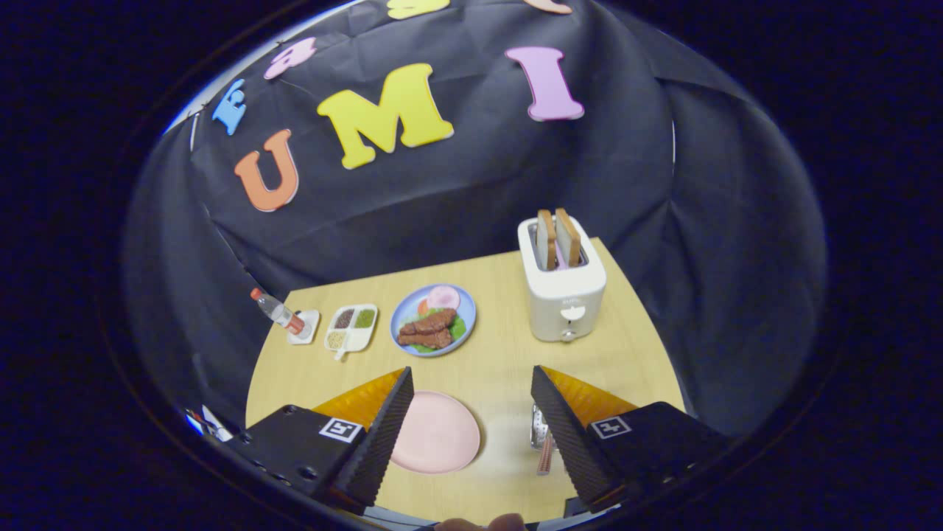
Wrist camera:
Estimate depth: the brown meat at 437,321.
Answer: 0.466 metres.
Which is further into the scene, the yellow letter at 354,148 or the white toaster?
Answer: The yellow letter.
